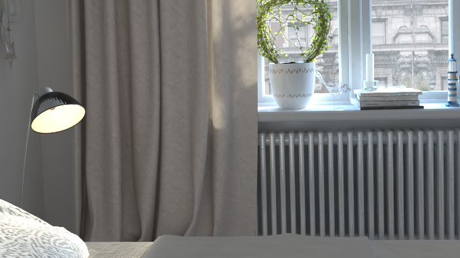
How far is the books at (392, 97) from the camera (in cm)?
270.9
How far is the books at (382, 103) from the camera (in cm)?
271.8
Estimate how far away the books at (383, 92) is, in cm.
270.7
